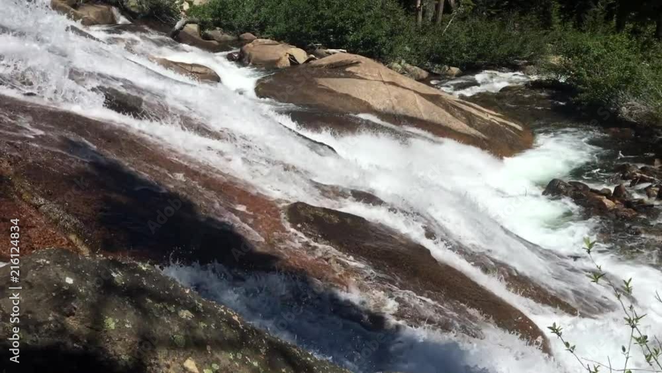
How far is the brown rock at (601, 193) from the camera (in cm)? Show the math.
Endpoints: (590, 188), (611, 195)
Physical size ≈ 39.6 cm
Size in the image = √((611 - 590)² + (195 - 188)²) = 22 px
Focal length ≈ 560 px
Depth = focal length × physical size / size in the image = 560 × 39.6 / 22 = 1008.0 cm
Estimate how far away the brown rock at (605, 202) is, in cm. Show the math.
Endpoints: (600, 195), (613, 209)
Physical size ≈ 31.7 cm
Size in the image = √((613 - 600)² + (209 - 195)²) = 19 px
Depth = focal length × physical size / size in the image = 560 × 31.7 / 19 = 934.3 cm
